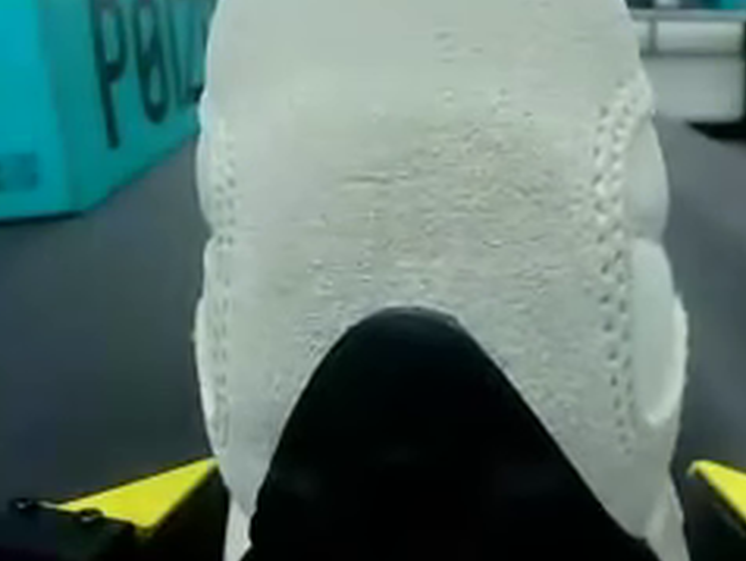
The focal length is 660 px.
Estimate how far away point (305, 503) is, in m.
0.07
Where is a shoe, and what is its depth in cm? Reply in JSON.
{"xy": [427, 108], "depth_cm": 8.0}
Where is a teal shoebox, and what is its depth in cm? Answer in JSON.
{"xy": [14, 86], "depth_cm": 31.4}
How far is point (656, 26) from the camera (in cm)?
308.7
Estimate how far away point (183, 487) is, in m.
0.09
